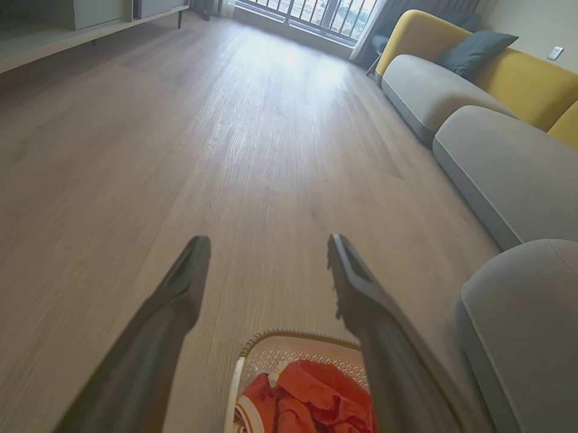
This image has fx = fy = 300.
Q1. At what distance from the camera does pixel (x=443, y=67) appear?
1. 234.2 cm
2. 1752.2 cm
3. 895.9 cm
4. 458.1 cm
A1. 1

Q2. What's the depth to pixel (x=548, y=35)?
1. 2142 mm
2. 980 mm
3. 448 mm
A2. 1

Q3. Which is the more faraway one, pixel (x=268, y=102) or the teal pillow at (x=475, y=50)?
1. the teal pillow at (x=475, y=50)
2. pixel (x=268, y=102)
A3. 1

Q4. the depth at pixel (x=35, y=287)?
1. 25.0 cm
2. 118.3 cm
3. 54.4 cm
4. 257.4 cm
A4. 3

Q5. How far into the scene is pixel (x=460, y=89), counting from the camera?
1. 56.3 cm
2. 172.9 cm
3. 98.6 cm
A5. 2

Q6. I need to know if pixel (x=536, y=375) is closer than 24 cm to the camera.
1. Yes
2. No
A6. 2

